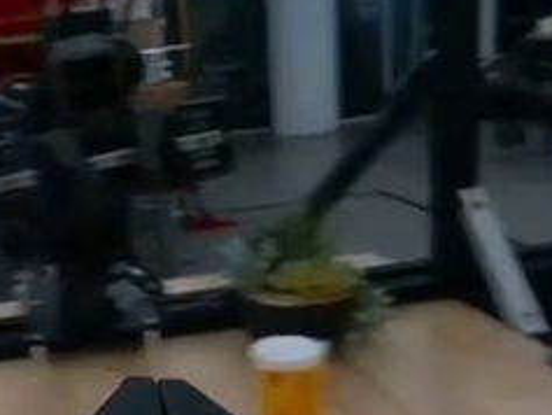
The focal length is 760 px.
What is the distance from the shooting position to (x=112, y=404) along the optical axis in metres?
0.09

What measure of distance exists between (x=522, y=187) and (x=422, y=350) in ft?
11.22

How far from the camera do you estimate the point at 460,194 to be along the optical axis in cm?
77.5

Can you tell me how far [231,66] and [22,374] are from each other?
425.2 centimetres

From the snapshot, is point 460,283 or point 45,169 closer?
point 45,169

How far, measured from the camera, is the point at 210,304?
727mm

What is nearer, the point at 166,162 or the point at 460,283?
the point at 166,162

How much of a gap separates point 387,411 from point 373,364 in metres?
0.08

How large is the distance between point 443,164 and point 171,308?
29.0cm

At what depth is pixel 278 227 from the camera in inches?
27.37

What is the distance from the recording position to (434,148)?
2.526ft

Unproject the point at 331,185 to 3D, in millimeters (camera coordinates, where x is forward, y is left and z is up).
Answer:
(761, -49, 20)

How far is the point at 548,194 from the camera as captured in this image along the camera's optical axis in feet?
12.39

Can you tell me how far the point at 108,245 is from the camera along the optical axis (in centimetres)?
68.8

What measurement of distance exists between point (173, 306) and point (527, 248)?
373 millimetres

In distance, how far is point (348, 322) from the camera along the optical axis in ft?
2.15

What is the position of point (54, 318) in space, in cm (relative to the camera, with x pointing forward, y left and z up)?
(66.9, 20.3, -10.1)

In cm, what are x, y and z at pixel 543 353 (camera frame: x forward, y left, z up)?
(65.7, -20.9, -11.9)

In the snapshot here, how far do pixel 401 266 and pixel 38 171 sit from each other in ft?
1.42

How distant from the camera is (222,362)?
0.65m

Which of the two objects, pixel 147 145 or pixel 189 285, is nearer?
pixel 147 145

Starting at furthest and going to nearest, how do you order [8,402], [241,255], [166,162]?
[241,255]
[8,402]
[166,162]

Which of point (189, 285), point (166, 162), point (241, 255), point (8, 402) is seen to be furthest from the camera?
point (189, 285)
